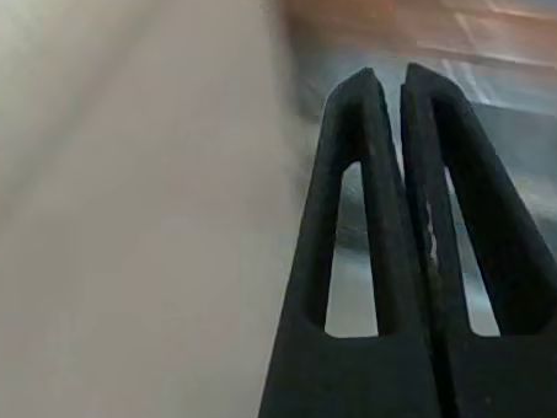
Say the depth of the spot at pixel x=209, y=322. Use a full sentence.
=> The image puts the spot at pixel x=209, y=322 at a depth of 39.3 centimetres.
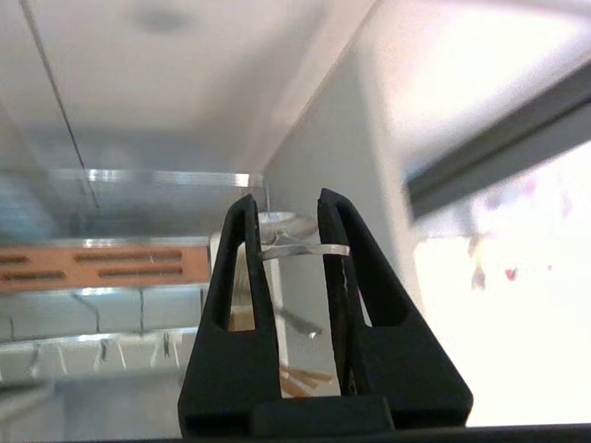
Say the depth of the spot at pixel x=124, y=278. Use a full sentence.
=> The image puts the spot at pixel x=124, y=278 at a depth of 46.5 centimetres.
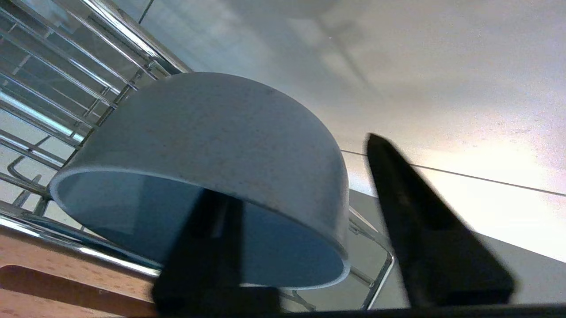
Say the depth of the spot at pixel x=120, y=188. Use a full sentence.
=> The image puts the spot at pixel x=120, y=188 at a depth of 16.0 centimetres.
